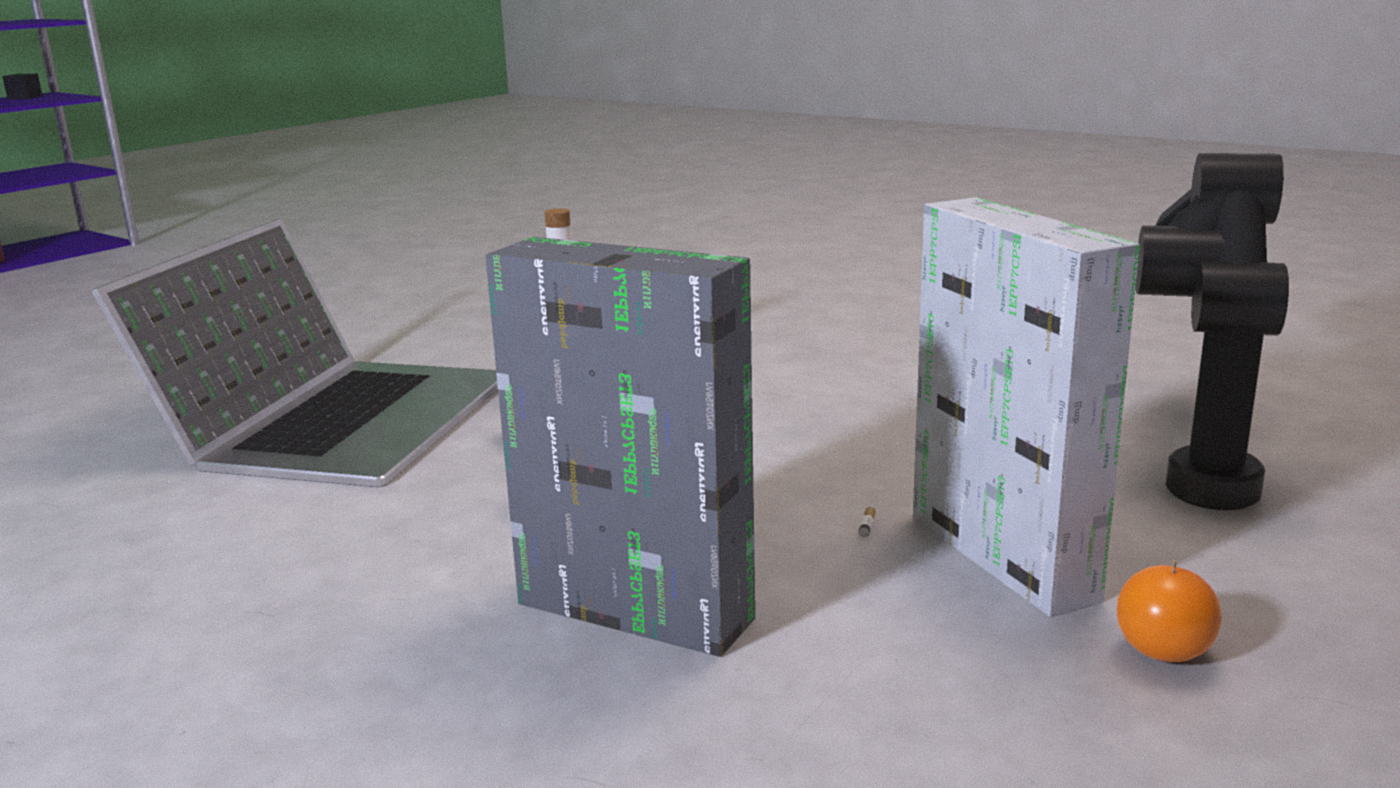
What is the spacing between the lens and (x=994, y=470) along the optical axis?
101.7cm

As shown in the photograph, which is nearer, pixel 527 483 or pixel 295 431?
pixel 527 483

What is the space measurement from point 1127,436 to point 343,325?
1128 mm

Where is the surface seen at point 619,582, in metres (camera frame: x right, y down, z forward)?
(-0.065, 0.151, 0.963)

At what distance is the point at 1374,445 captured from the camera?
4.209ft

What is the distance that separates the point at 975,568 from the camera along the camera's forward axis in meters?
1.060

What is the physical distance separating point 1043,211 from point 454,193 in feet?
4.285

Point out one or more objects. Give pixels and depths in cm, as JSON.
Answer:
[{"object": "battery", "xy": [867, 521], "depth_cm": 112.8}, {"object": "laptop", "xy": [275, 369], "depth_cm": 146.5}]

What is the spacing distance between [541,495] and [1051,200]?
1818mm

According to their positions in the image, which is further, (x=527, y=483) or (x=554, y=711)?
(x=527, y=483)

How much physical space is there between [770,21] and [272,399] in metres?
2.759

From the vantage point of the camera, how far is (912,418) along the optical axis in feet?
4.570

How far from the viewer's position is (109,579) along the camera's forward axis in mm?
1087

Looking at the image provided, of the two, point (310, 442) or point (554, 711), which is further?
point (310, 442)

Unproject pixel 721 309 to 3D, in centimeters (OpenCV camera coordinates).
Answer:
(1.5, -6.0, 85.2)

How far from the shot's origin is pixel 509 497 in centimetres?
98.8

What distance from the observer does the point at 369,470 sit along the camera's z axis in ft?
4.164

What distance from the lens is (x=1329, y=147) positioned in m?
2.957
